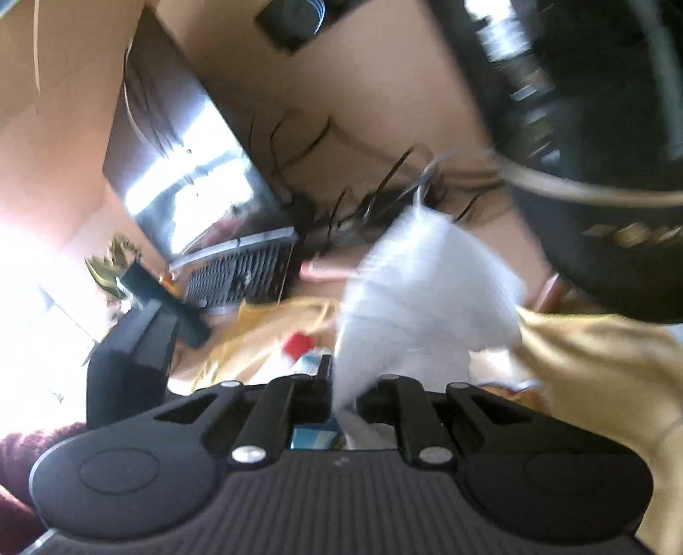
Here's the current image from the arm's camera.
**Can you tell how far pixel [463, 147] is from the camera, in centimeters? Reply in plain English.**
Pixel [463, 147] is at a depth of 36 cm.

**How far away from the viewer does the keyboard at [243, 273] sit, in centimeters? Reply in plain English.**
From the viewpoint of this photo, the keyboard at [243, 273] is 59 cm away.

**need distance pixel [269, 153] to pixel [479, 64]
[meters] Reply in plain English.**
The distance from pixel [269, 153] to pixel [479, 64] is 0.49 m.

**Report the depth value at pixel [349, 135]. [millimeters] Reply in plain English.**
The camera is separated from pixel [349, 135] by 447 mm.

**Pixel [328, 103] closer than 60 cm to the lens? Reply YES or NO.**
YES.

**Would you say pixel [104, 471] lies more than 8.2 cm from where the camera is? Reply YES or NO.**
NO.

